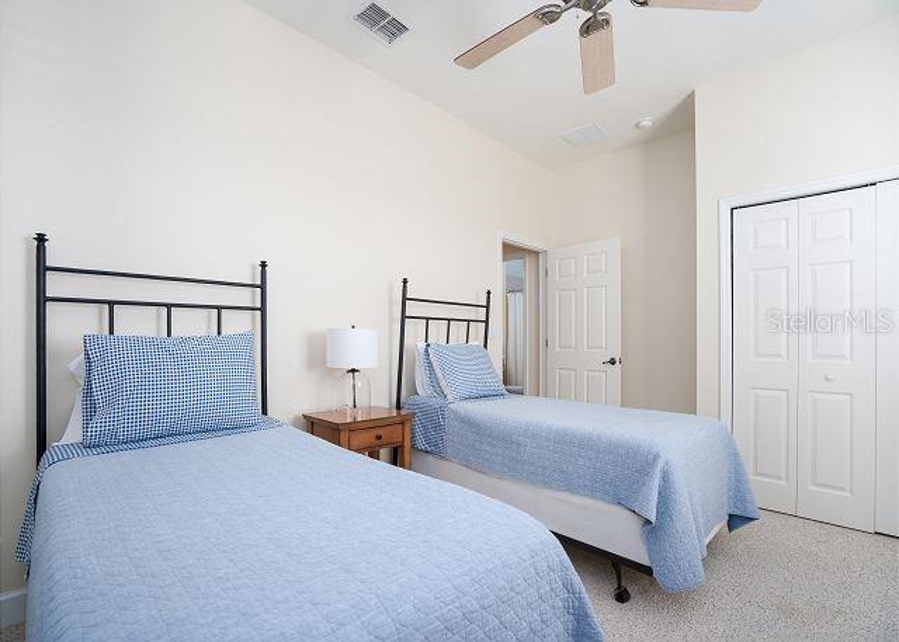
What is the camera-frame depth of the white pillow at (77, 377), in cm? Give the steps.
Edges: (80, 354), (70, 443)
Physical size across the view ~ 34.6 cm
Size in pixels = sqrt((80 - 70)**2 + (443 - 354)**2) = 90 px
Focal length ~ 450 px
Depth = focal length * physical size / size in pixels = 450 * 34.6 / 90 = 173.0 cm
